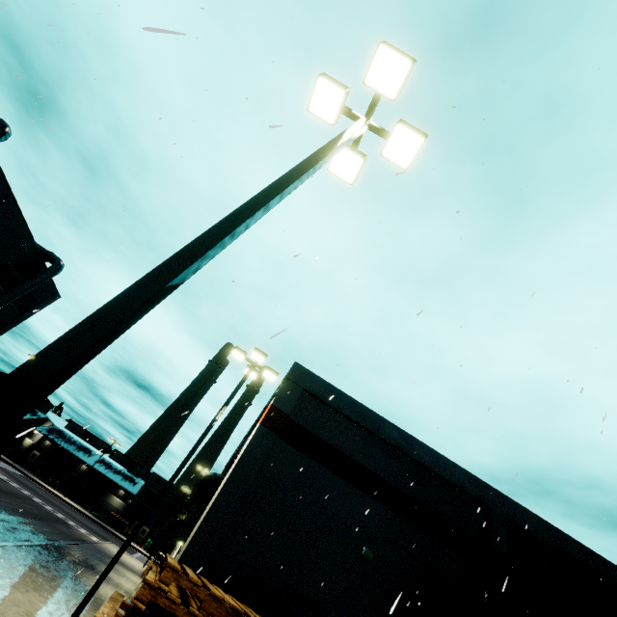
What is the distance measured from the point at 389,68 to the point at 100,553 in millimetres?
33547

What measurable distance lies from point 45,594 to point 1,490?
21.5 meters

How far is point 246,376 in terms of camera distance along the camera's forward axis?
46.2 ft

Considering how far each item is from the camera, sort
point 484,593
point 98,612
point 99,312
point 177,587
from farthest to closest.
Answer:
point 484,593, point 177,587, point 98,612, point 99,312

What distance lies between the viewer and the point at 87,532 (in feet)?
104

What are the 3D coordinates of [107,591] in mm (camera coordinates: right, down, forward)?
(-9804, 13801, 15047)

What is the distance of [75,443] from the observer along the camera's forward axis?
6438cm

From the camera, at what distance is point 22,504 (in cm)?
2420

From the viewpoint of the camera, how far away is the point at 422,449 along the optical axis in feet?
48.1

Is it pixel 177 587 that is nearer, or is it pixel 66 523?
pixel 177 587

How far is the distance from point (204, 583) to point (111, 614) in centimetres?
105

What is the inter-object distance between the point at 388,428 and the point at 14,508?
2610 centimetres

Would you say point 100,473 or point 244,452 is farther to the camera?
point 100,473

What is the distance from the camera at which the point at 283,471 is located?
12344 millimetres

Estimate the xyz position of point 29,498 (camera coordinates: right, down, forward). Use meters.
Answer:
(-26.12, 17.82, 28.88)

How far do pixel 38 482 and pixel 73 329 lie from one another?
6421cm

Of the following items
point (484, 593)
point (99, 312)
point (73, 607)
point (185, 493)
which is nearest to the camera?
point (99, 312)

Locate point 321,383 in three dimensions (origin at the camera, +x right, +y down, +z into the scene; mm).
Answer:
(629, 3610, 14906)

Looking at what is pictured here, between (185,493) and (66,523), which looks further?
(185,493)

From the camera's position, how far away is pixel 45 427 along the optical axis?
63.3 meters

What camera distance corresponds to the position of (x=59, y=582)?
1203 cm

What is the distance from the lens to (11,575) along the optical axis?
32.7 feet

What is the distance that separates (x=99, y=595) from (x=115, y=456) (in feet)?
226
